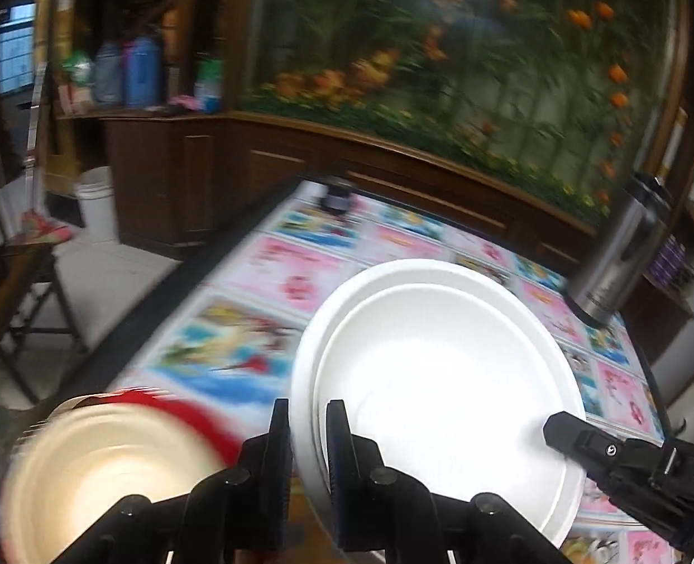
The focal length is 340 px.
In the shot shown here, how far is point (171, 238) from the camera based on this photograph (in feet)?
4.794

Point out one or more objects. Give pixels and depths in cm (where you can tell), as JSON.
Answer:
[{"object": "steel flask", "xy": [614, 254]}, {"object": "white plates", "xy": [442, 383], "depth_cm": 16.0}, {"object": "red-rimmed bowl", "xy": [107, 478]}, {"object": "tablecloth", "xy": [252, 271], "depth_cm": 42.5}]

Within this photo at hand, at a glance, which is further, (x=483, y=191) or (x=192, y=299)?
(x=483, y=191)

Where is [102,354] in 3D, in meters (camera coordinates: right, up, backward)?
(-0.242, -0.067, -0.274)

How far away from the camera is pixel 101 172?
1.445 m

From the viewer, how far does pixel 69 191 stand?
1466 millimetres

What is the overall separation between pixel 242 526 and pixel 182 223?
63.35 inches

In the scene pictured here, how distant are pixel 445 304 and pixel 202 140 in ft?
4.661

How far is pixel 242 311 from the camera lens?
36.8cm

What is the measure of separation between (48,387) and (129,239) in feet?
3.037

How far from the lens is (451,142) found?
122.9cm

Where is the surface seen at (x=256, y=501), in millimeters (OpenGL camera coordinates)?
(-20, -51, -66)

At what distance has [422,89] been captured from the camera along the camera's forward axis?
1.143 m

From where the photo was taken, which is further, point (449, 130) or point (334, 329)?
point (449, 130)

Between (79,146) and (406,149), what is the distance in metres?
1.700

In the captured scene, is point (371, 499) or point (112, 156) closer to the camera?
point (371, 499)

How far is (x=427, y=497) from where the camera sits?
65mm

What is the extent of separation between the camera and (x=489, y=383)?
0.164 metres
